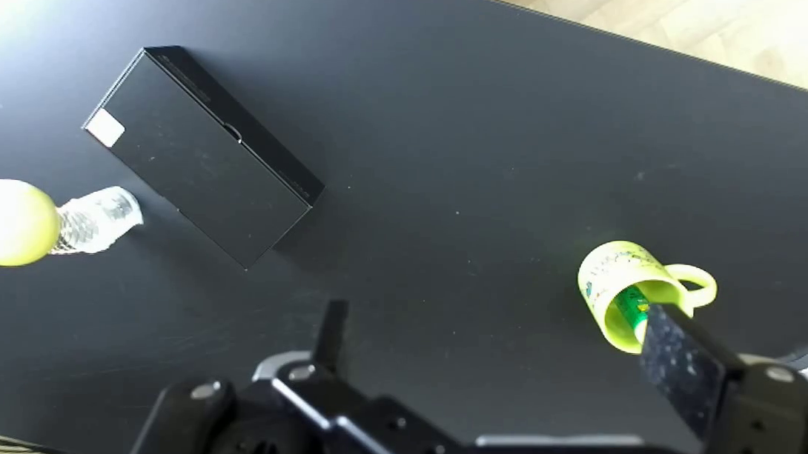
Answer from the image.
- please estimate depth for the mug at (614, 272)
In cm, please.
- Looks like 54.0 cm.
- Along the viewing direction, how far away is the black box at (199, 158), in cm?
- 50.9 cm, roughly.
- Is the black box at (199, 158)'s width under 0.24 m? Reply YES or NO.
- YES.
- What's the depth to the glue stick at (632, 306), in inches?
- It's about 21.9 in away.
